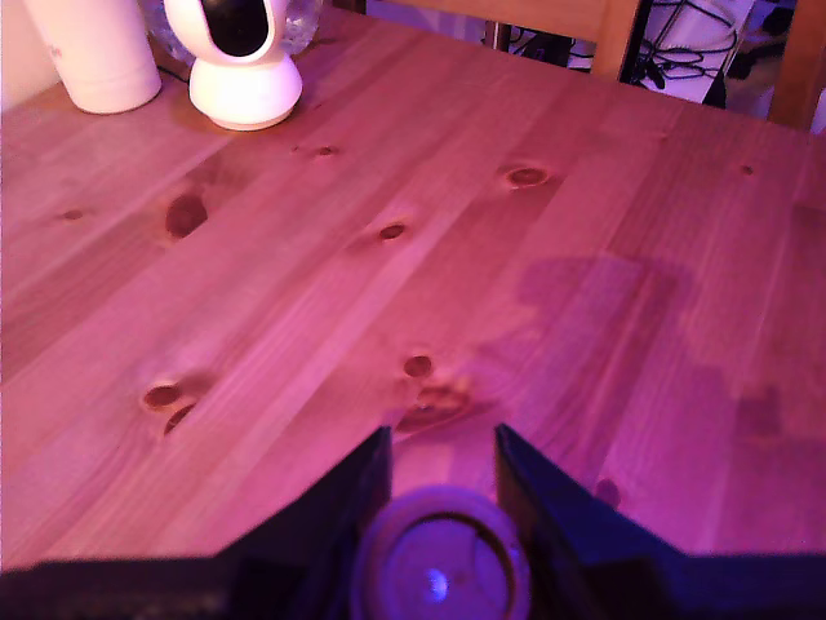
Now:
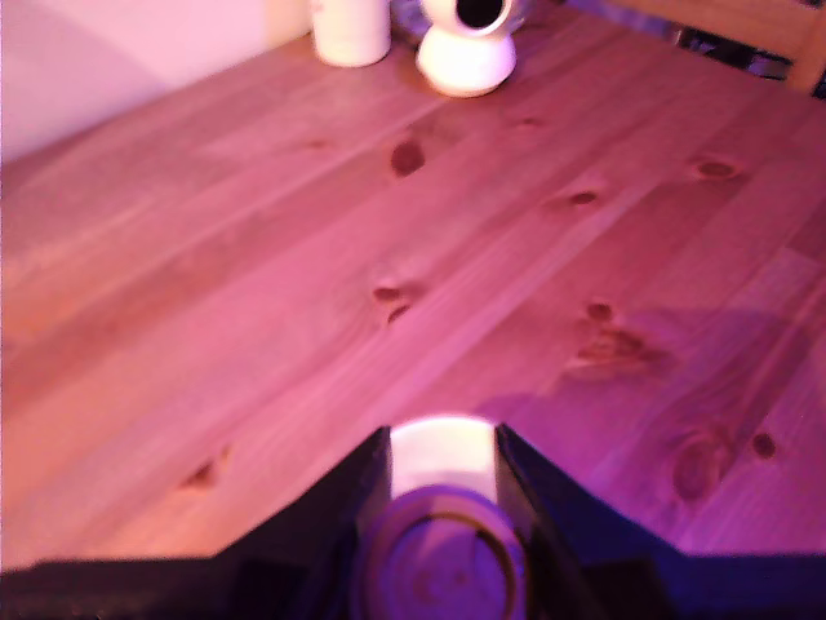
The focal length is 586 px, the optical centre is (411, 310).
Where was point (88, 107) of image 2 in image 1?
out of view
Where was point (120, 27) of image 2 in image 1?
out of view
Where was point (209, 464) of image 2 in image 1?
out of view
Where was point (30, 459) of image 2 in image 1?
out of view
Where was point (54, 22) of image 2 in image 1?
out of view
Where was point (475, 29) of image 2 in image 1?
[247, 54]
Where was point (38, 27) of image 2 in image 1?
out of view
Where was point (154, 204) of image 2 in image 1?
out of view
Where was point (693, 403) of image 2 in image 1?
hidden
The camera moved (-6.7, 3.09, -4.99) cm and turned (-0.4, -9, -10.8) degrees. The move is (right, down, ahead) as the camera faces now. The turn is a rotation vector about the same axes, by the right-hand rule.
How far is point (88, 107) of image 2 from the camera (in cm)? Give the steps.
In image 1: out of view, so can't triangulate
Depth by eye ≈ 49.9 cm
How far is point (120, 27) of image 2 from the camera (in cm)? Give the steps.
In image 1: out of view, so can't triangulate
Depth by eye ≈ 49.1 cm
